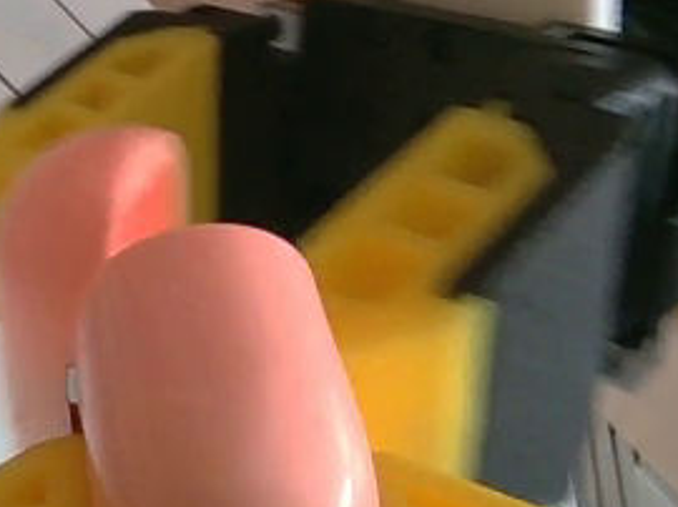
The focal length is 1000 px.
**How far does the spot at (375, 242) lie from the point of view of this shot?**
5.1 in

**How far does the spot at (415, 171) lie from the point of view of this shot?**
5.5 in

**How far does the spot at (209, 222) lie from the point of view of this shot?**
7.5 in

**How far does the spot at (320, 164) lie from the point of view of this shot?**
7.9 in

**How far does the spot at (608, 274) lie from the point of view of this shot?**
5.6 in

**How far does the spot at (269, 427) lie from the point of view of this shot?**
2.7 in

